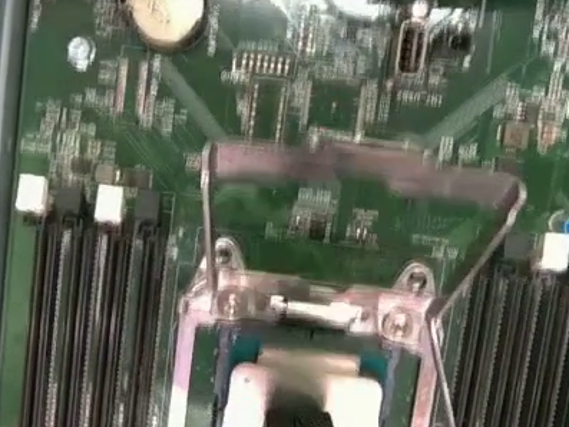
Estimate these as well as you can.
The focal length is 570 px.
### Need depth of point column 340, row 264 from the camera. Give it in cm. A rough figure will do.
17cm

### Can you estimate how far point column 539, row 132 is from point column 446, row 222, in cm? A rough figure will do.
4cm

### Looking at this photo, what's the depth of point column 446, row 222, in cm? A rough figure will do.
17cm

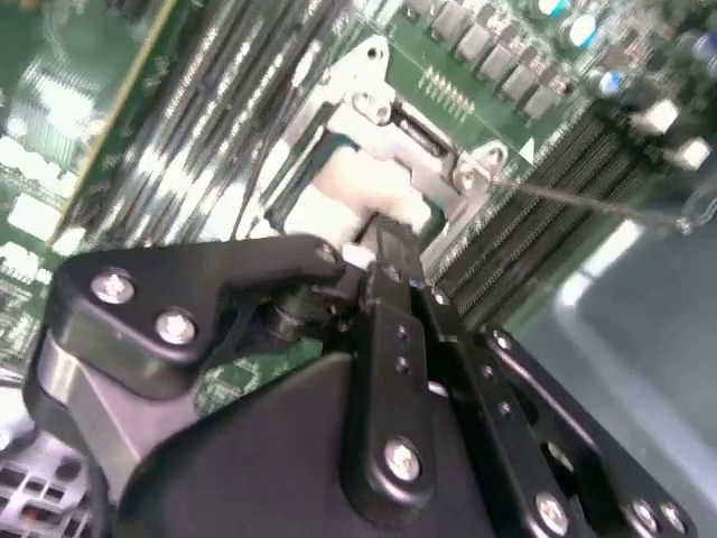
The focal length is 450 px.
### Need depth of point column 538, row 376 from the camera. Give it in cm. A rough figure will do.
11cm

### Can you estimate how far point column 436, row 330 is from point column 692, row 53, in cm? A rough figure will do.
14cm

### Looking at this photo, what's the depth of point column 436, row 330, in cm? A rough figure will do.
11cm

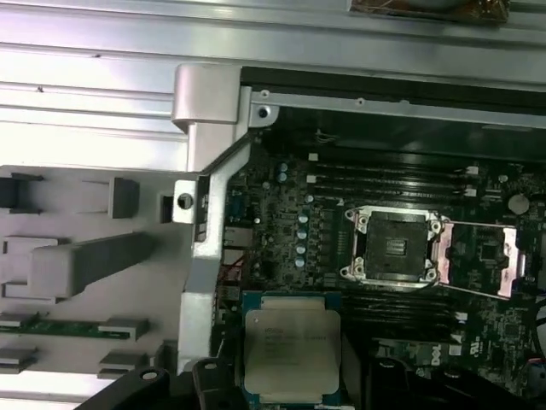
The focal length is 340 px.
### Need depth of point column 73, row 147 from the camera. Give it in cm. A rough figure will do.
34cm

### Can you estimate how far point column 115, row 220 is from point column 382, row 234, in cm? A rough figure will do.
26cm

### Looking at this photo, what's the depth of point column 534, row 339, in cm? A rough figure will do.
33cm

